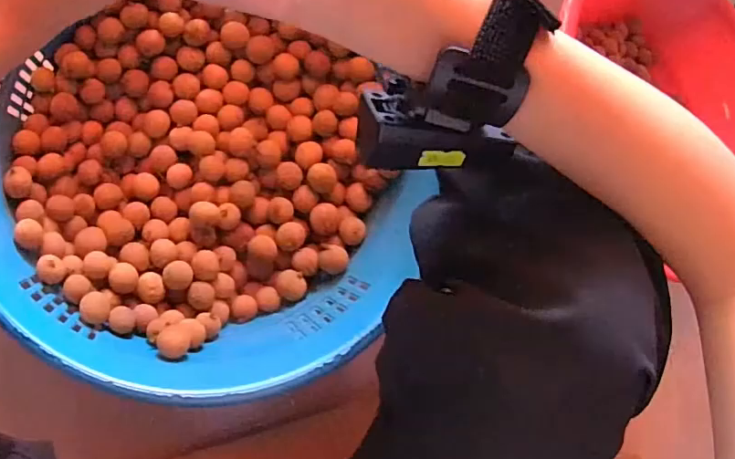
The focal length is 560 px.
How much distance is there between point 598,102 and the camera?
0.651 feet

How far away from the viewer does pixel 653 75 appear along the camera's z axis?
0.628 m

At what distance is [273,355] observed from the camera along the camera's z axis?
368 millimetres

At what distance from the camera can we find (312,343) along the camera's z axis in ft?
1.232

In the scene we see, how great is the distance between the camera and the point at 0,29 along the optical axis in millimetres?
157

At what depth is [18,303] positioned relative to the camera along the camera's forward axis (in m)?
0.309

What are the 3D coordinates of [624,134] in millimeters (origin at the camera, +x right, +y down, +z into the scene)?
(101, -37, 199)

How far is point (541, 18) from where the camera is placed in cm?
18.3

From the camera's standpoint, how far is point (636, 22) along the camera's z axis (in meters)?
0.614

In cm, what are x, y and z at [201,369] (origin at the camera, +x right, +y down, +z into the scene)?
(-10.8, 9.3, 35.1)

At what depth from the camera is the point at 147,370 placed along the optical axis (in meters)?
0.339
